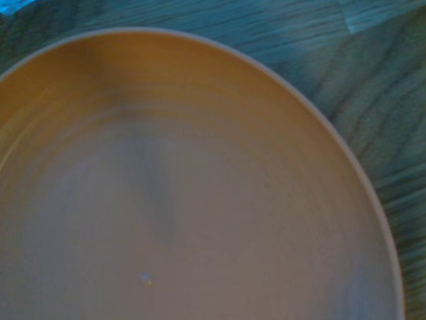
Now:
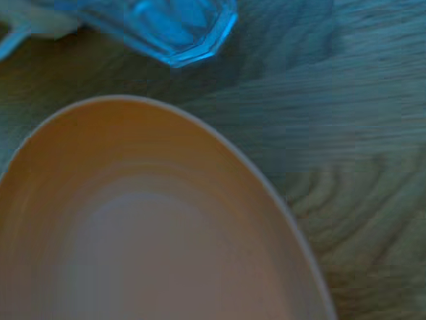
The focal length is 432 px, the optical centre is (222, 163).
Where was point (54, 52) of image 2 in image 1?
out of view
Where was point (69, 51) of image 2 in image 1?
out of view
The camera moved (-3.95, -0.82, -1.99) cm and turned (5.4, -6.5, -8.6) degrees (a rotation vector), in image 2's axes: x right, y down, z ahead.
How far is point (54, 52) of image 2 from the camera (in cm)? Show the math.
In image 1: out of view, so can't triangulate
Estimated depth: about 27.2 cm
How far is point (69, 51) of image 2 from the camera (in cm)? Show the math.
In image 1: out of view, so can't triangulate
Estimated depth: about 26.6 cm
